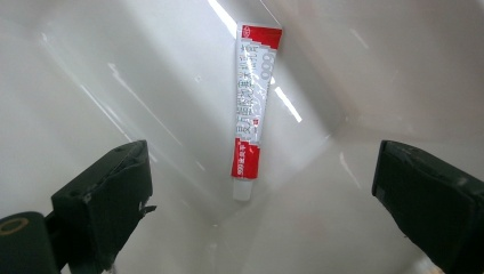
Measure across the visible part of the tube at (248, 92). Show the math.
Actual span ≈ 13.1 cm
Edges: (232, 190), (260, 27)
Span in pixels = √((260 − 232)² + (190 − 27)²) = 165 px
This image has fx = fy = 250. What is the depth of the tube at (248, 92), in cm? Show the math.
Distance from the camera = focal length × actual span ÷ span in pixels = 250 × 13.1 ÷ 165 = 19.8 cm
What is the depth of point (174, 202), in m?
0.20
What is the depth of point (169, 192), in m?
0.21
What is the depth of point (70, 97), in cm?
18.9
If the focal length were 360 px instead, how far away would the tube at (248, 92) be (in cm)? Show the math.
Distance from the camera = focal length × actual span ÷ span in pixels = 360 × 13.1 ÷ 165 = 28.6 cm
